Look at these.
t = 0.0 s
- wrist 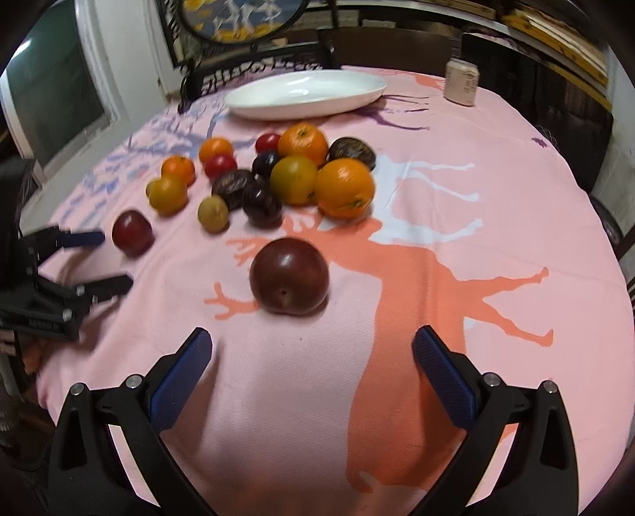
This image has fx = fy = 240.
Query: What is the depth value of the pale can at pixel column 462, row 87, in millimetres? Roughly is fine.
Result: 298 mm.
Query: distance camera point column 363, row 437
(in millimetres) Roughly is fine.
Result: 87 mm.
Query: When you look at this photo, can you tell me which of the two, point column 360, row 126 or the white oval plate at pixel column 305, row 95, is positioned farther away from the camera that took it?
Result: The white oval plate at pixel column 305, row 95.
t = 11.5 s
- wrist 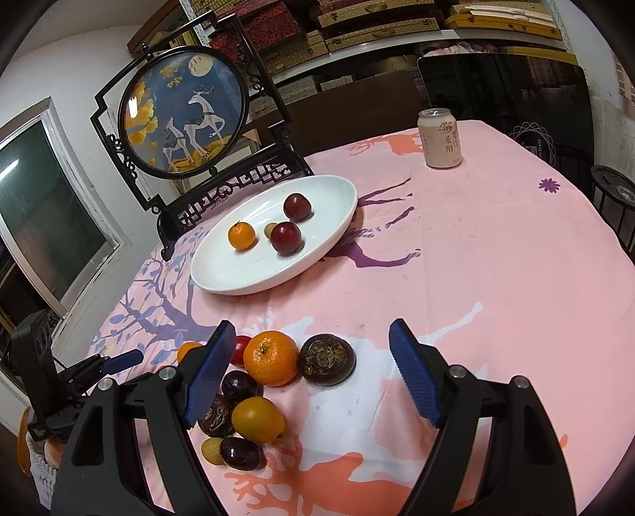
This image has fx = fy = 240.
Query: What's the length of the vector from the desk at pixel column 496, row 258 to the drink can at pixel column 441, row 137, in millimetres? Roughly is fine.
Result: 215 mm.
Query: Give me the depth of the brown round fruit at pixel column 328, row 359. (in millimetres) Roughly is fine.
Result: 162 mm.
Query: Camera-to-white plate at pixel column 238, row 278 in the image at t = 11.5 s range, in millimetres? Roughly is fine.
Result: 308 mm.
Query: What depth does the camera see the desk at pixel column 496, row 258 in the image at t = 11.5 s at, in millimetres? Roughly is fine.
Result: 177 mm.
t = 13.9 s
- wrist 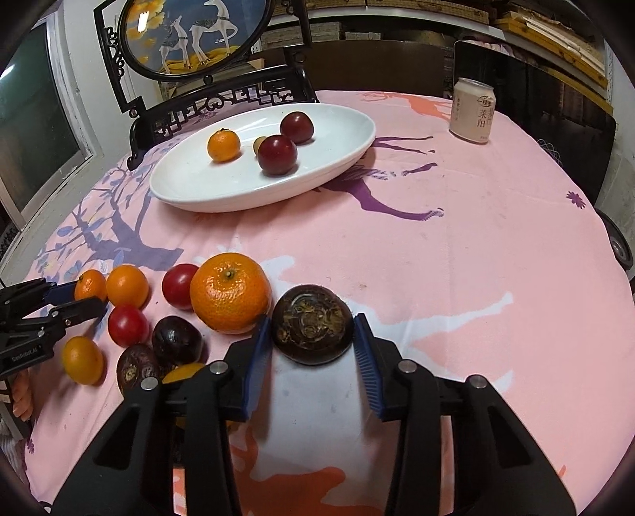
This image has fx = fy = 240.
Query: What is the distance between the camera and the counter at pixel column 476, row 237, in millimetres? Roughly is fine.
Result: 153 mm.
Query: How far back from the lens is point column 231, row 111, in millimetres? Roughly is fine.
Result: 408 mm.
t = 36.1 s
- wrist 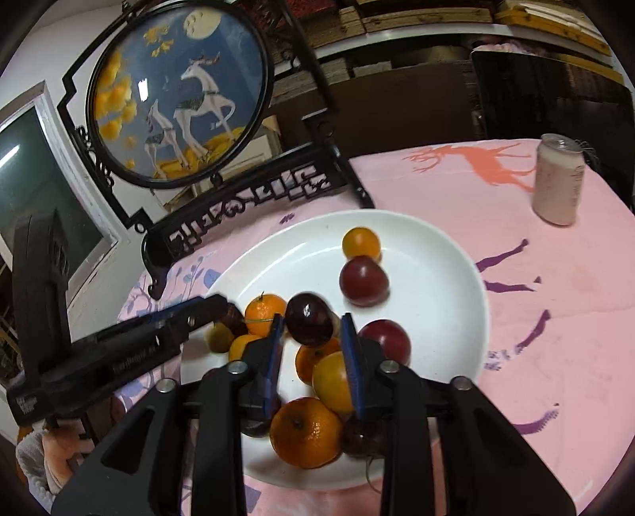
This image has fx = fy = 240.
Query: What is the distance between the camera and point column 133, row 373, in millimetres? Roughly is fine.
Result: 81 mm.
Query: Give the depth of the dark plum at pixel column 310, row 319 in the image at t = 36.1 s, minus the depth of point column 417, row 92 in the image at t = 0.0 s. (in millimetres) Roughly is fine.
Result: -235 mm.
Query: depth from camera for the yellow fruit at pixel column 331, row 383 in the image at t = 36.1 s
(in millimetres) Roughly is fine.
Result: 114 mm.
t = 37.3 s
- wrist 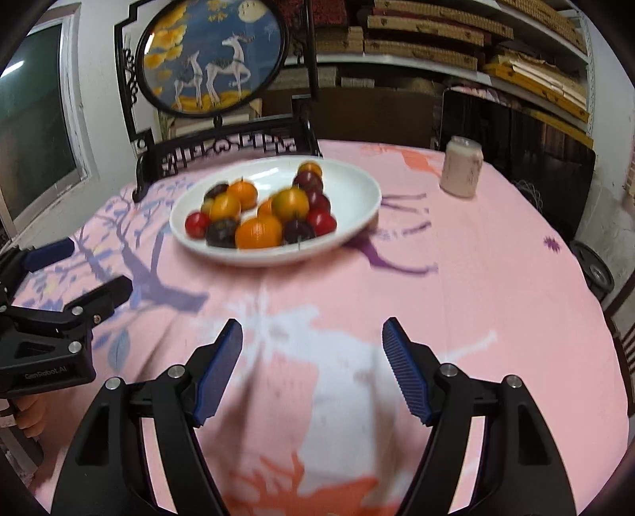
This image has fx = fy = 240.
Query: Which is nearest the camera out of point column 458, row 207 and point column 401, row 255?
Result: Point column 401, row 255.
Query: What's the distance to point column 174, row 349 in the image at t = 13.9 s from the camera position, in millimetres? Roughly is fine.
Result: 106 mm.
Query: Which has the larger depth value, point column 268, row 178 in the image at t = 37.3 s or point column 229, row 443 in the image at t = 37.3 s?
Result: Point column 268, row 178 in the image at t = 37.3 s.
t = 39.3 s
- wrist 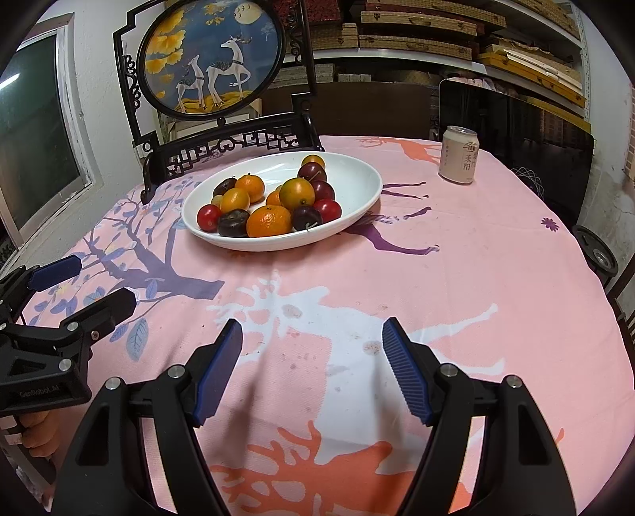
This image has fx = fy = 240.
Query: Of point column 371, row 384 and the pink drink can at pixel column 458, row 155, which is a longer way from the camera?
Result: The pink drink can at pixel column 458, row 155.
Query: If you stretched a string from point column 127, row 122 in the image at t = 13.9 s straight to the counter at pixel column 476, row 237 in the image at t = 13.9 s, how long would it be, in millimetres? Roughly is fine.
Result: 1553 mm.
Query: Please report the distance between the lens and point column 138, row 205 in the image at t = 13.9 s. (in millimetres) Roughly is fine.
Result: 245 mm.
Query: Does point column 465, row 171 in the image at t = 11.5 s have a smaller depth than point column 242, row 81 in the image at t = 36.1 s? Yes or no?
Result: No.
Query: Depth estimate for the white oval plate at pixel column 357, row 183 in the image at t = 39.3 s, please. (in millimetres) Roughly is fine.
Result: 317 mm.
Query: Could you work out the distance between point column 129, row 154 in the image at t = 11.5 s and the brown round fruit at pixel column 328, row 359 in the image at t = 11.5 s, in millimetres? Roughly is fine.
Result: 576 mm.
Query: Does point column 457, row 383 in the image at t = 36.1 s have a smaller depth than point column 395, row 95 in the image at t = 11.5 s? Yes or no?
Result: Yes.
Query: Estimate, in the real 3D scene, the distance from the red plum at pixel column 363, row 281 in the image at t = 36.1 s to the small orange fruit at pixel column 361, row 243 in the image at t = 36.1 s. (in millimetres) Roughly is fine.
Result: 45 mm.
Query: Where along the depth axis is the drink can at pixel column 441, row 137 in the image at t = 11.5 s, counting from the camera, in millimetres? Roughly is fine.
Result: 294 mm.
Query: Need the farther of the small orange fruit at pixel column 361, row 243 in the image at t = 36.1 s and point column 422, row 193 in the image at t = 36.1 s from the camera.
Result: Point column 422, row 193 in the image at t = 36.1 s.
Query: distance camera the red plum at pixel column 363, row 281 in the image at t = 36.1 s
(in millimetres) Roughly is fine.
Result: 181 mm.
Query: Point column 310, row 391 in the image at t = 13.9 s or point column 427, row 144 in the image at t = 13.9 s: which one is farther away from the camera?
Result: Point column 427, row 144 in the image at t = 13.9 s.
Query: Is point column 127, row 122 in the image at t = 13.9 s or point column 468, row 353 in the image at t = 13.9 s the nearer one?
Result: Point column 468, row 353 in the image at t = 13.9 s.
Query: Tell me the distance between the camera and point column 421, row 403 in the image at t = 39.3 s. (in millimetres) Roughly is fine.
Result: 67 mm.
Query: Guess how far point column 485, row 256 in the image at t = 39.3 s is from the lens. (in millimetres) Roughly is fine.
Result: 208 mm.
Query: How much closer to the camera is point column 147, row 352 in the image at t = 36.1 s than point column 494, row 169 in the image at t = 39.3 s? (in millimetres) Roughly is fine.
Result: 297 mm.
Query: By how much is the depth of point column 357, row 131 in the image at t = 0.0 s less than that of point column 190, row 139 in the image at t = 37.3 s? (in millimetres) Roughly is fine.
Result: 154 mm.
